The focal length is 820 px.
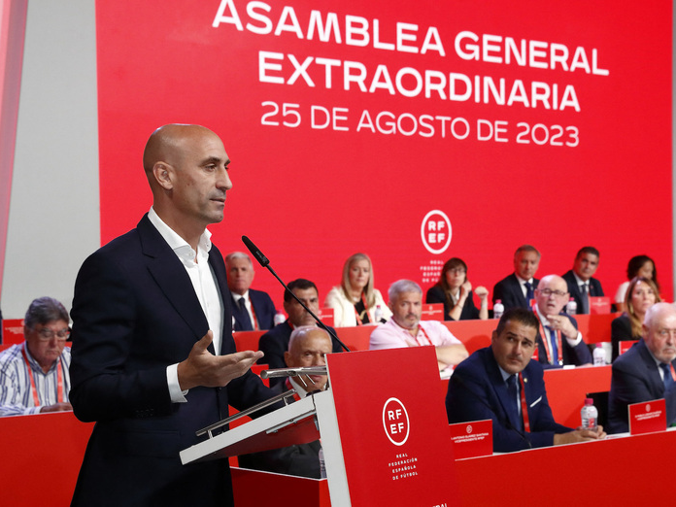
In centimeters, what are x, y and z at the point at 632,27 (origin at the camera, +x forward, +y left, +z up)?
(930, -337, 258)

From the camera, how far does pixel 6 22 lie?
646cm

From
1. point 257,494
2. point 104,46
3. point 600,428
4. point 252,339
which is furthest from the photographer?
point 104,46

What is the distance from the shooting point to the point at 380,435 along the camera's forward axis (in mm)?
1452

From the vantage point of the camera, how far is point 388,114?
788 centimetres

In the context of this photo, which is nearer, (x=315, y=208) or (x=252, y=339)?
(x=252, y=339)

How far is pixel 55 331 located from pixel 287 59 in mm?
3963

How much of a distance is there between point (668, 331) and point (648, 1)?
6654 millimetres

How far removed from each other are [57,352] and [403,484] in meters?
3.12

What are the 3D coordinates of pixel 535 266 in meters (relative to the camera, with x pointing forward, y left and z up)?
(7.32, -1.77, -0.12)

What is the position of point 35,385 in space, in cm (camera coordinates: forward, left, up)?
(417, 154, -67)

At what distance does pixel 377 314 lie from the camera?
6502 millimetres

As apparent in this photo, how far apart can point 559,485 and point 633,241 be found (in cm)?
744

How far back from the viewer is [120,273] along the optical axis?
1578 millimetres

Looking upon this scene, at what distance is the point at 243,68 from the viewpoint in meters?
7.15

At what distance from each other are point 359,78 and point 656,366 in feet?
14.8

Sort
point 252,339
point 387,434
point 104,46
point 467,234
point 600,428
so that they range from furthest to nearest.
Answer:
point 467,234
point 104,46
point 252,339
point 600,428
point 387,434

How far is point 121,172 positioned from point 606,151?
5436 mm

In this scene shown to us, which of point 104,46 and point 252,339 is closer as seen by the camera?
point 252,339

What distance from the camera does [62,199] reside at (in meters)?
6.50

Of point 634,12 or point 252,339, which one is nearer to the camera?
point 252,339

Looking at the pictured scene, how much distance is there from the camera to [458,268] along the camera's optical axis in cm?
716

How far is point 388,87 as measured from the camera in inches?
309
